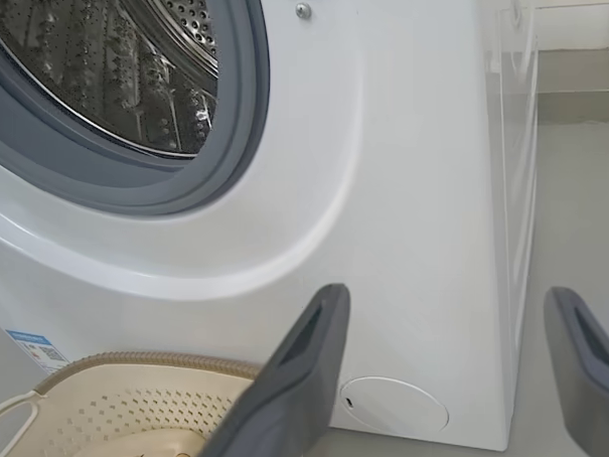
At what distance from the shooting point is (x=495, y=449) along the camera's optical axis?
1.498ft

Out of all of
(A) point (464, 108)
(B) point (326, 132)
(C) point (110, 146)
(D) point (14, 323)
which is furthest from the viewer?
(D) point (14, 323)

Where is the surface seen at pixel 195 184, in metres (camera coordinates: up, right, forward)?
(0.032, -0.076, 0.388)

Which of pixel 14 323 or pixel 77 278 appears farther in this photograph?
pixel 14 323

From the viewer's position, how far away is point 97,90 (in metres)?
0.576

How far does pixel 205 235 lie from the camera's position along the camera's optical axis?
16.87 inches

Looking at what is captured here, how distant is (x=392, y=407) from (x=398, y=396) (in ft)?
0.074

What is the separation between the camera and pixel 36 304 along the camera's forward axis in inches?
22.72

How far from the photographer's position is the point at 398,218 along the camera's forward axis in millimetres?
311

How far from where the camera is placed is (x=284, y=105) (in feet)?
1.036

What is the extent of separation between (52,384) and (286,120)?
0.395 meters

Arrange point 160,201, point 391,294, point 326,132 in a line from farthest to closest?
point 160,201 > point 391,294 > point 326,132

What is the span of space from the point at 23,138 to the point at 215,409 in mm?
305

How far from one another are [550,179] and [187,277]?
0.605 meters

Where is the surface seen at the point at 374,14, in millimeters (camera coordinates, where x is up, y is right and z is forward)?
(103, 33, 235)

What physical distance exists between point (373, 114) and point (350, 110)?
0.81 inches

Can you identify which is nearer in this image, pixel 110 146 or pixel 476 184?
pixel 476 184

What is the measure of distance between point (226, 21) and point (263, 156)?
0.300ft

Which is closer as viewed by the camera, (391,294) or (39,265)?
(391,294)

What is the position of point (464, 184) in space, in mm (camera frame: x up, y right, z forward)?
(26, 92, 275)

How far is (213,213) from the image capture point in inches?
16.11

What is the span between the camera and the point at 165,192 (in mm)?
409

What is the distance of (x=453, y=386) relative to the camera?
40.9 centimetres
